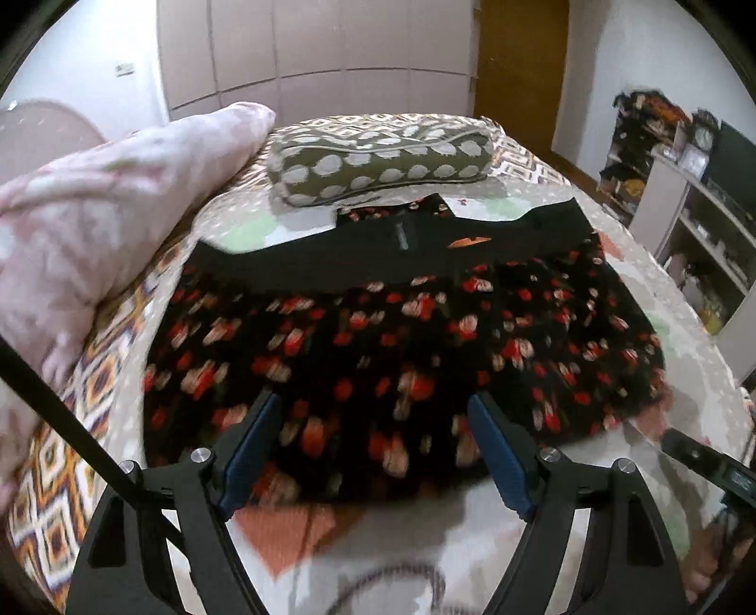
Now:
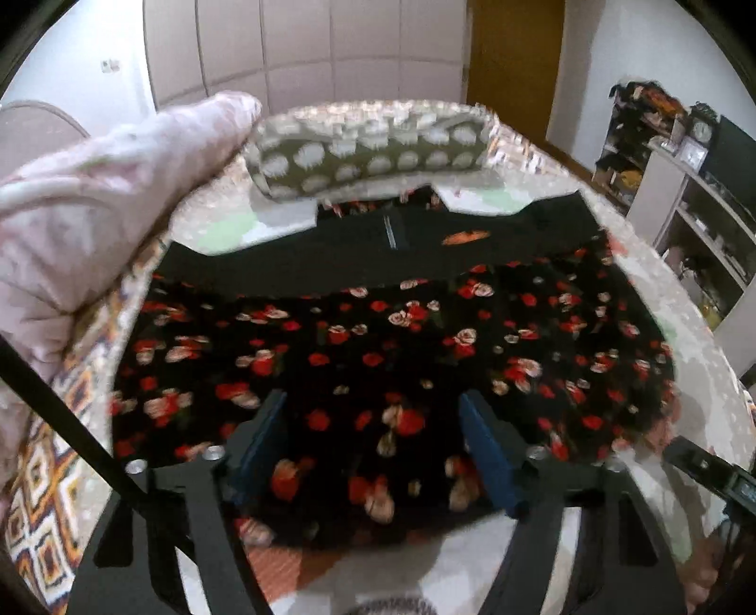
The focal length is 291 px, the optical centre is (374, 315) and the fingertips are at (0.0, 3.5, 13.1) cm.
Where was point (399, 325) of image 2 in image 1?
[411, 314]
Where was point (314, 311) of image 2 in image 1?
[337, 302]
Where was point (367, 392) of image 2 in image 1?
[385, 366]
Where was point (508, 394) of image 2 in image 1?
[505, 370]
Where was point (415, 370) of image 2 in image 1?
[425, 348]
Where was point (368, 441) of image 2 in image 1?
[386, 406]
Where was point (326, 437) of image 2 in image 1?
[349, 403]
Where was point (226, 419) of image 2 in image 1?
[259, 391]
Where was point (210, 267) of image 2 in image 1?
[235, 264]
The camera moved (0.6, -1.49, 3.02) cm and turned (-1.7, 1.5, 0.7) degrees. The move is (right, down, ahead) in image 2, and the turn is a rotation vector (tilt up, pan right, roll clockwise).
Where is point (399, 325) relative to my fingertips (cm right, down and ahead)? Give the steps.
Same point in image 1: (411, 314)
Lens distortion: small
Corrected for the turn = (411, 314) rotated by (1.7, -1.5, -0.7) degrees = (403, 305)
Disparity in y = 305 - 325 = -20 px
Pixels from centre = 305 - 315 = -10 px
Depth = (focal length * move down - pixels from centre * move ahead) / disparity = (291 * (-1.49) - (-10) * 3.02) / (-20) = (-433.59 - (-30.2)) / (-20) = -403.39 / (-20) = 20.2 cm
Right of the camera = (x - centre x) * depth / focal length = (399 - 374) * 20.2 / 291 = 1.7 cm
Down from the camera = (y - centre y) * depth / focal length = (325 - 315) * 20.2 / 291 = 0.7 cm
Offset = (right, down, depth) - fingertips = (1.7, 0.7, 20.2) - (0.0, 3.5, 13.1) = (1.7, -2.8, 7.1) cm
Would the fingertips close on that exact spot? no
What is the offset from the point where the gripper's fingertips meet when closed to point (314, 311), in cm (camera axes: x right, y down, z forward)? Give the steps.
Same point in image 1: (337, 302)
Lens distortion: small
Corrected for the turn = (337, 302) rotated by (1.7, -1.5, -0.7) degrees = (329, 294)
Disparity in y = 294 - 311 = -17 px
Pixels from centre = 294 - 315 = -21 px
Depth = (focal length * move down - pixels from centre * move ahead) / disparity = (291 * (-1.49) - (-21) * 3.02) / (-17) = (-433.59 - (-63.42)) / (-17) = -370.17 / (-17) = 21.8 cm
Right of the camera = (x - centre x) * depth / focal length = (314 - 374) * 21.8 / 291 = -4.5 cm
Down from the camera = (y - centre y) * depth / focal length = (311 - 315) * 21.8 / 291 = -0.3 cm
Offset = (right, down, depth) - fingertips = (-4.5, -0.3, 21.8) - (0.0, 3.5, 13.1) = (-4.5, -3.8, 8.7) cm
Would the fingertips close on that exact spot? no
